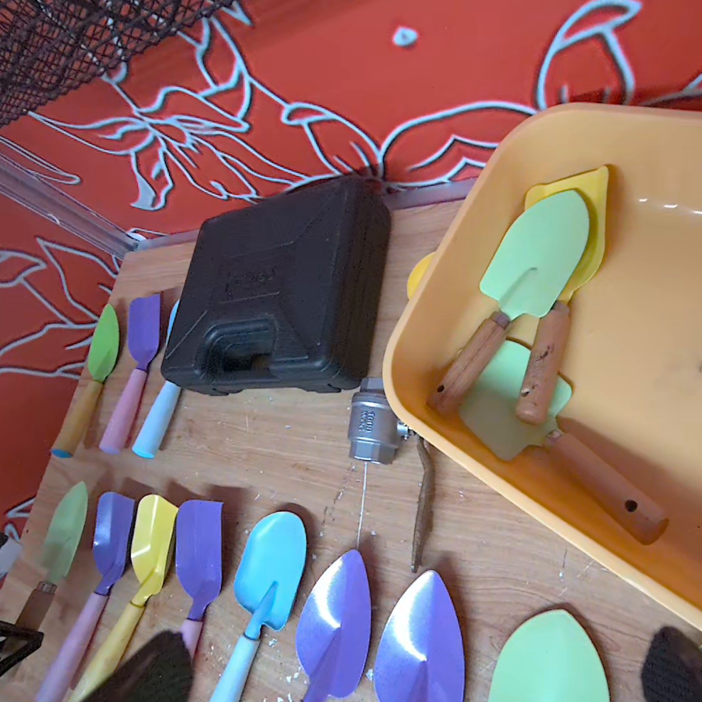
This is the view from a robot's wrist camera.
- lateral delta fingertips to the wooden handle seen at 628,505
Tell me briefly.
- It comes to 0.123 meters right.
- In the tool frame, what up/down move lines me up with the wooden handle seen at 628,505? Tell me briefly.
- You'd move 0.098 meters down.
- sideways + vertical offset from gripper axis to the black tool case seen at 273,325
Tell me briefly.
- Go 0.136 meters left and 0.063 meters down.
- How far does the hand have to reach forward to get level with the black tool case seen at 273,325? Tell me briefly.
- Approximately 0.352 meters.
